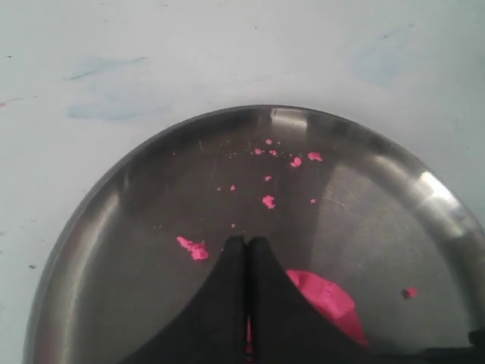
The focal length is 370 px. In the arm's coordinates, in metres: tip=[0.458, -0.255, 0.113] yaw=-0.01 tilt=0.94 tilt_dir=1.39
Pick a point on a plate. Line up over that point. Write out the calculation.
Plate: pixel (362, 218)
Where the gripper would land: (205, 316)
Offset right in the image ≈ 0.097 m
Offset up in the image ≈ 0.063 m
Image right, in the arm's axes = (cos(yaw), sin(yaw)) = (cos(-0.01), sin(-0.01)) = (1.000, -0.010)
Image up, in the arm's axes = (-sin(yaw), cos(yaw)) = (0.010, 1.000)
Move = offset right * image right + offset up * image up = 0.097 * (1.000, -0.010) + 0.063 * (0.010, 1.000) = (0.098, 0.062) m
New position = tip + move = (0.458, -0.255) + (0.098, 0.062) = (0.556, -0.193) m
Length of the move = sqrt(0.098^2 + 0.062^2) = 0.116 m
Already lined up (within 0.02 m)? 0.116 >= 0.02, so no
